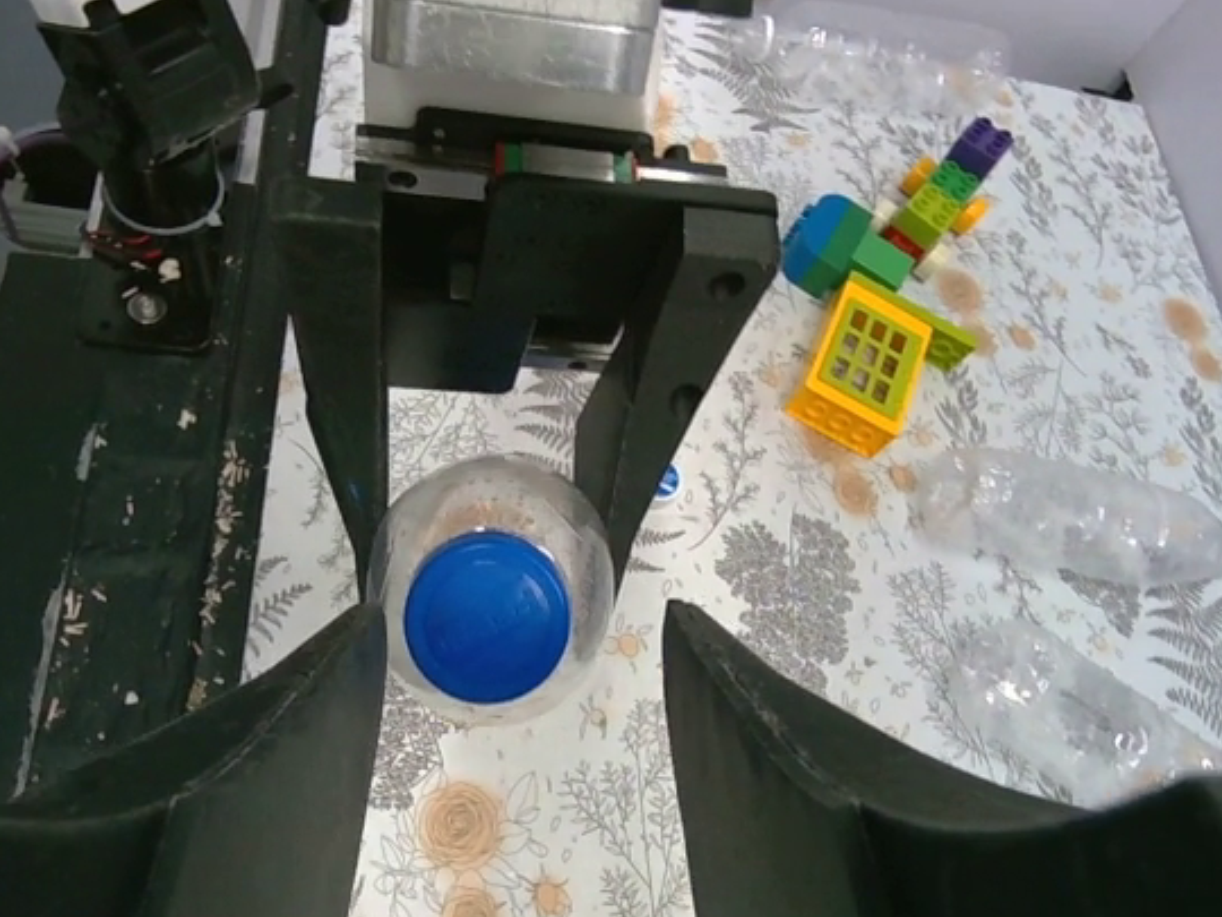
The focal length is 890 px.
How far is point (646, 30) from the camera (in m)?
0.128
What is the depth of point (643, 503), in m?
0.223
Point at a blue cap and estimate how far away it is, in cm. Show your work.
Location: (489, 610)
Edge pixels: (466, 534), (508, 701)
Size in pixels = √((508 - 466)² + (701 - 534)²) = 172 px
Physical size ≈ 3.0 cm
Distance from the camera = focal length × physical size / size in pixels = 890 × 3.0 / 172 = 15.5 cm
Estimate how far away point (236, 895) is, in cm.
7.2
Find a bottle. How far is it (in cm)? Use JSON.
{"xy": [1053, 515], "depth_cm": 56.2}
